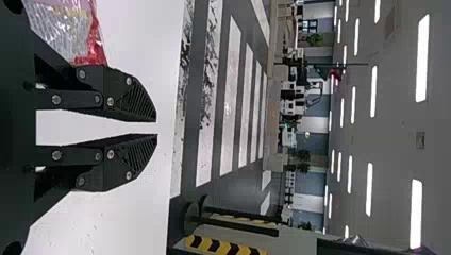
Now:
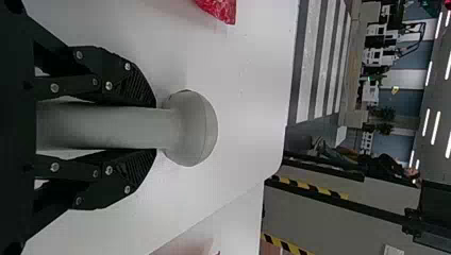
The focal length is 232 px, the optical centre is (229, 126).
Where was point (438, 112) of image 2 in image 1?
[339, 152]
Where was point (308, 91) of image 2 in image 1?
[231, 144]
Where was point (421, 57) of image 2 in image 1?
[324, 107]
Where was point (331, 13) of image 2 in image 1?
[248, 73]
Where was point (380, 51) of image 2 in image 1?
[292, 102]
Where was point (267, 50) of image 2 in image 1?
[134, 188]
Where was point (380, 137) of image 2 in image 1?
[300, 175]
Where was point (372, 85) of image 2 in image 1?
[289, 131]
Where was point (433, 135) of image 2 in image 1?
[338, 173]
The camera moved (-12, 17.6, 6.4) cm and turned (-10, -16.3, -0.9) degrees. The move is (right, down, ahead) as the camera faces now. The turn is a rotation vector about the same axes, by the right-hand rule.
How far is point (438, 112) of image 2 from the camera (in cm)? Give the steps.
In image 1: (339, 152)
Lens distortion: small
Without the rotation = (339, 152) rotated by (10, 16.3, 0.9) degrees = (434, 115)
Disparity in x = 434 - 438 = -4 px, too small to triangulate
Depth by eye: about 850.2 cm
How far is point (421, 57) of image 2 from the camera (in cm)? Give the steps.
In image 1: (324, 107)
Lens distortion: small
Without the rotation = (324, 107) rotated by (10, 16.3, 0.9) degrees = (420, 60)
Disparity in y = 60 - 57 = 3 px, too small to triangulate
Depth by eye: about 1206.2 cm
